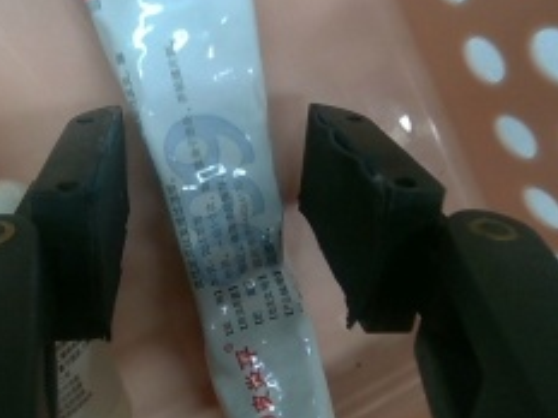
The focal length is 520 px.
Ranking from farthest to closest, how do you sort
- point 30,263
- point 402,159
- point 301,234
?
point 301,234
point 402,159
point 30,263

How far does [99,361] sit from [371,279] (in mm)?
46

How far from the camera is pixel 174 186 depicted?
0.093m

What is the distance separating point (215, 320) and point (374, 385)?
2.00 inches

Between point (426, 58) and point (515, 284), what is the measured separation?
0.187 feet

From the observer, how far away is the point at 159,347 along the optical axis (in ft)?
0.380

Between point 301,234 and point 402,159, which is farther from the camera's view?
point 301,234

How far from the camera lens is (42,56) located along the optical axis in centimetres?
9.4

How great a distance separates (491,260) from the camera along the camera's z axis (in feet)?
0.230

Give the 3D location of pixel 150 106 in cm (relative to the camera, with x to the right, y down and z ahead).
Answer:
(-2.3, -1.8, 9.0)

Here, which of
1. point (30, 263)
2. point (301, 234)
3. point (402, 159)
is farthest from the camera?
point (301, 234)

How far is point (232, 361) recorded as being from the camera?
102 millimetres

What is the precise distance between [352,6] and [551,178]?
4.8 cm

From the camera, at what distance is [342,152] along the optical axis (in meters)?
0.084

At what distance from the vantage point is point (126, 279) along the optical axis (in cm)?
11.0

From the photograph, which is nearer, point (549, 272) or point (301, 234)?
point (549, 272)

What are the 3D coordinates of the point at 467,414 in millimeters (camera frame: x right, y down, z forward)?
(22, 25, 68)

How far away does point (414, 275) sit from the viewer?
3.14 inches

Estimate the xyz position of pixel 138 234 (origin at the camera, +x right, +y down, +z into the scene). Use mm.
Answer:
(-30, 5, 108)

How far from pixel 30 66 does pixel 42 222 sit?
1.68 inches

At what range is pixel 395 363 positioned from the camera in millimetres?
132

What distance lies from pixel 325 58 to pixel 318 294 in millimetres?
52

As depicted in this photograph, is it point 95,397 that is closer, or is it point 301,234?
point 95,397
